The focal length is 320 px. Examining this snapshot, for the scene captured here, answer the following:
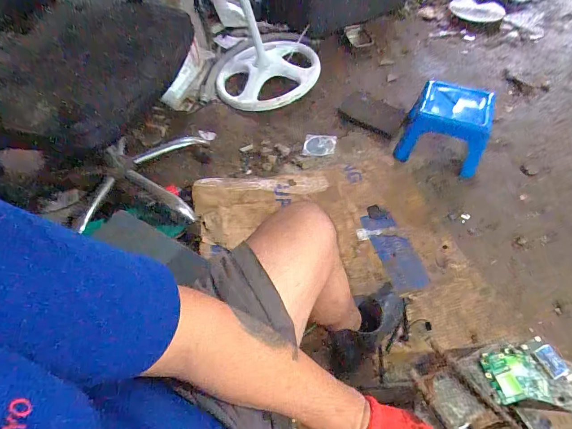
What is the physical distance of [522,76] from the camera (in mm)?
1502

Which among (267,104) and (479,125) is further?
(267,104)

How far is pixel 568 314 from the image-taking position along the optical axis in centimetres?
87.6

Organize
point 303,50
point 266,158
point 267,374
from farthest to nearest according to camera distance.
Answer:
point 303,50 → point 266,158 → point 267,374

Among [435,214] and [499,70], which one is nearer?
[435,214]

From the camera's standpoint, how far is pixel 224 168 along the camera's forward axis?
1.201m

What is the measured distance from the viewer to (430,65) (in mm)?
1631

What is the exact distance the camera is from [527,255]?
0.994m

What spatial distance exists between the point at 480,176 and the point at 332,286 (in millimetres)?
917

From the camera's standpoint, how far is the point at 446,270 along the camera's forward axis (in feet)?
3.137

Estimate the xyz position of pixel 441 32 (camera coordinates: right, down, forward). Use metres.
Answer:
(0.889, -1.042, 1.798)

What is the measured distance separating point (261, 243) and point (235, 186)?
2.158ft

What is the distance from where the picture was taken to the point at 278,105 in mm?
1354

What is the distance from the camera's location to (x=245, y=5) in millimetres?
1208

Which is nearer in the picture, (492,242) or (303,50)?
(492,242)

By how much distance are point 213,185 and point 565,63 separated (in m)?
1.796

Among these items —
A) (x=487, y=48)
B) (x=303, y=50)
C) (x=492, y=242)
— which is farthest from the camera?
(x=487, y=48)

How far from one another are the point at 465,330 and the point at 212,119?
3.917 ft

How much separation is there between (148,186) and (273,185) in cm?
39.3

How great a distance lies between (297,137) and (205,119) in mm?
417

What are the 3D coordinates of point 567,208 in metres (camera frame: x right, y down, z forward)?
(0.998, -0.020, 1.091)

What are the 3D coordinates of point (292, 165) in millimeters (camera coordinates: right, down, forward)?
(25, -183, 1192)

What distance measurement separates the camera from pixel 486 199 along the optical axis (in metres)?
1.116
